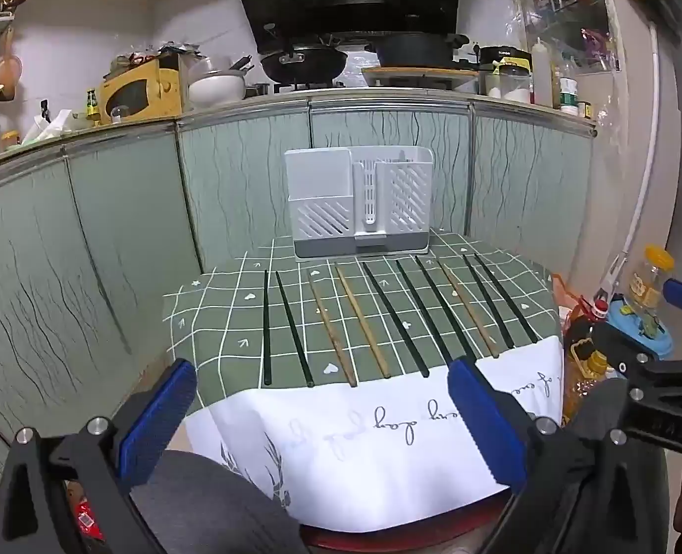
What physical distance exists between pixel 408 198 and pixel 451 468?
40.1 cm

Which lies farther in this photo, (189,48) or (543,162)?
(189,48)

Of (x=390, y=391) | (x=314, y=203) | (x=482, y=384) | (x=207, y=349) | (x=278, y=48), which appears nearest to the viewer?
(x=482, y=384)

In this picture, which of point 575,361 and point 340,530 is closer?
point 340,530

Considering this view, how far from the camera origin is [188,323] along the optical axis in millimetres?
365

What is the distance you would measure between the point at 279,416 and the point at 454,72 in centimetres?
103.5

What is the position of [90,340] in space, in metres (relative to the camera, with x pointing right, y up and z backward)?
(-0.597, -0.155, -0.536)

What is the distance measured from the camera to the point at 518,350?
309 millimetres

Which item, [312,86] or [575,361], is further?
[312,86]

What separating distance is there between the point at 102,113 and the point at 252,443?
1481mm

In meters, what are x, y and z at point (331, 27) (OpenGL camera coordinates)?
(-0.021, 1.085, -0.997)

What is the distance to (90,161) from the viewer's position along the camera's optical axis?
1.638ft

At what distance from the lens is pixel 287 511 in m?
0.221

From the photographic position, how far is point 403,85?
953mm

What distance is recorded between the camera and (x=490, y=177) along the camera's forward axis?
0.757 meters

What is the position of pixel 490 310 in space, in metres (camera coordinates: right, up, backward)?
(0.205, -0.045, -0.380)

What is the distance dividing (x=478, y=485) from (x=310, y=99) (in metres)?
0.882

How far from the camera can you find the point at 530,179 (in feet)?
2.414

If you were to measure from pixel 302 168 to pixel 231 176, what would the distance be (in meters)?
0.509

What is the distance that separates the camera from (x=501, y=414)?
0.073 meters

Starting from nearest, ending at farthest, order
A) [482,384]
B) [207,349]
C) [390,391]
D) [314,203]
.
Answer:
[482,384], [390,391], [207,349], [314,203]

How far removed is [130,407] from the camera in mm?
69

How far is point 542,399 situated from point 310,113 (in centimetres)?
82.3
